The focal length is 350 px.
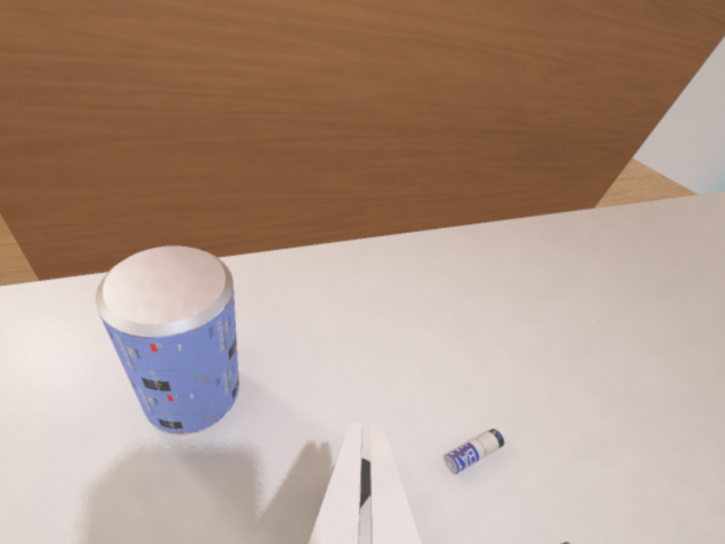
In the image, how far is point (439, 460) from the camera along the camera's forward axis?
0.273 metres

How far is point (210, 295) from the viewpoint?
189 mm

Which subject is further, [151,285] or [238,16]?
[238,16]

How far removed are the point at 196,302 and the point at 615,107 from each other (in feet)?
3.616

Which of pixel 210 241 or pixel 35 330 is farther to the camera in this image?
pixel 210 241

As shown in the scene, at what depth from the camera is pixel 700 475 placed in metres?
0.309

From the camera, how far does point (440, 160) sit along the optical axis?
2.512 feet

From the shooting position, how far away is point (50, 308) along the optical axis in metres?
0.298

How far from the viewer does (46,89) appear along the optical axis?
41.9cm

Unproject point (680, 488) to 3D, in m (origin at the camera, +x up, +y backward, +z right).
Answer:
(-0.180, -0.297, 0.266)

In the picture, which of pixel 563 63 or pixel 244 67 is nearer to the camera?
pixel 244 67

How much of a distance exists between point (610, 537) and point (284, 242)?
2.107 ft

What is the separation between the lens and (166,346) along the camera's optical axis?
0.581 feet

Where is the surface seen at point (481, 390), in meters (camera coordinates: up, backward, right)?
(-0.109, -0.326, 0.110)

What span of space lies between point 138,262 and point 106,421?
13.1 cm

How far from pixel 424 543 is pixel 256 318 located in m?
0.218

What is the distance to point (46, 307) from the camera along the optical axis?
0.298 meters

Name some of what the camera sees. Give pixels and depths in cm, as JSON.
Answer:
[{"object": "battery", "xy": [474, 451], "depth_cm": 26.9}, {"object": "can", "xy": [174, 334], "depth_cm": 17.4}]
